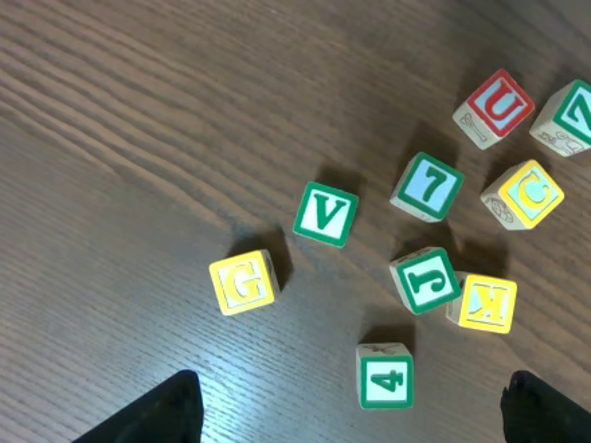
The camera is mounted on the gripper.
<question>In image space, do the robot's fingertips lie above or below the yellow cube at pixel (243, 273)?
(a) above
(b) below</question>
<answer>(b) below</answer>
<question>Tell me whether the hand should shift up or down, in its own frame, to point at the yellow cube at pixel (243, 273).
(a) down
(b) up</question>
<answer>(a) down</answer>
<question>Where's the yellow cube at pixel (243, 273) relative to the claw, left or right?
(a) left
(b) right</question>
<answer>(a) left</answer>
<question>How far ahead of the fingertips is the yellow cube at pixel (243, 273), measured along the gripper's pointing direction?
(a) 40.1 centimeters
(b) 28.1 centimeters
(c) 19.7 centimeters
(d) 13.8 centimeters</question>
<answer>(d) 13.8 centimeters</answer>
